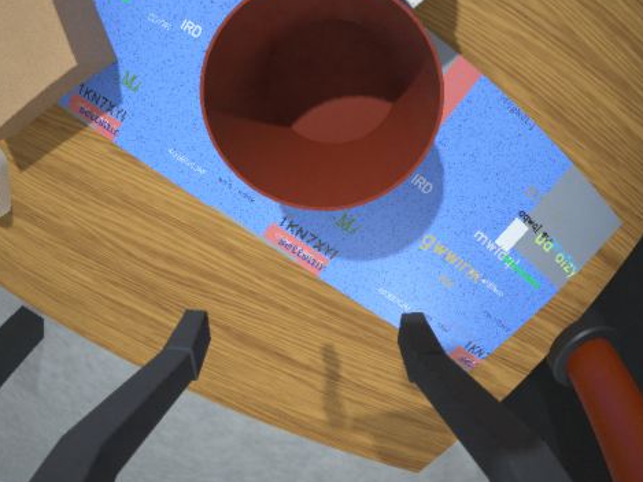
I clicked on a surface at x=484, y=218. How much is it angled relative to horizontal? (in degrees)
0 deg.

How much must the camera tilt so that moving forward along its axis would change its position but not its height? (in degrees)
63 deg.

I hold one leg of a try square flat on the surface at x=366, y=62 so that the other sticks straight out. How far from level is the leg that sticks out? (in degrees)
90 deg.

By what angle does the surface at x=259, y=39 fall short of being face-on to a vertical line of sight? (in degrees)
83 deg.

